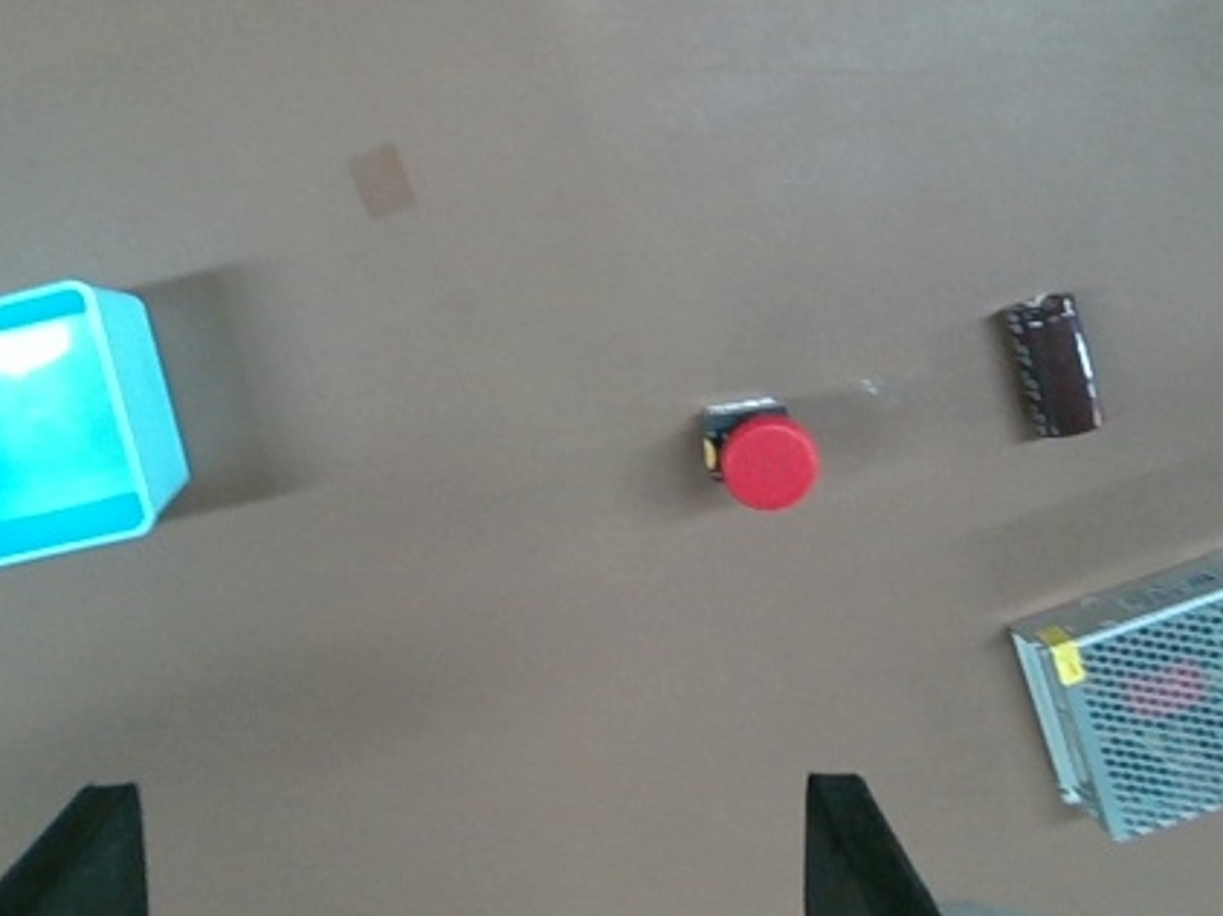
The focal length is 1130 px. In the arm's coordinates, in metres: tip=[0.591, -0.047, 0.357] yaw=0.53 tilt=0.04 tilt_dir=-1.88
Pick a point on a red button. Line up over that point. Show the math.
Red button: at (769, 456)
Where the gripper would land: (553, 422)
Error right in the image: about 0.089 m
Error up in the image: about -0.004 m
Image right, in the arm's axes = (cos(yaw), sin(yaw)) = (cos(0.53), sin(0.53)) = (0.863, 0.506)
Image up, in the arm's axes = (-sin(yaw), cos(yaw)) = (-0.506, 0.863)
Move = error right * image right + error up * image up = 0.089 * (0.863, 0.506) + (-0.004) * (-0.506, 0.863) = (0.079, 0.042) m
Target = tip + move = (0.591, -0.047) + (0.079, 0.042) = (0.670, -0.005) m
Length of the move = sqrt(0.079^2 + 0.042^2) = 0.089 m
Lined up already (within 0.02 m)? 0.089 >= 0.02, so no
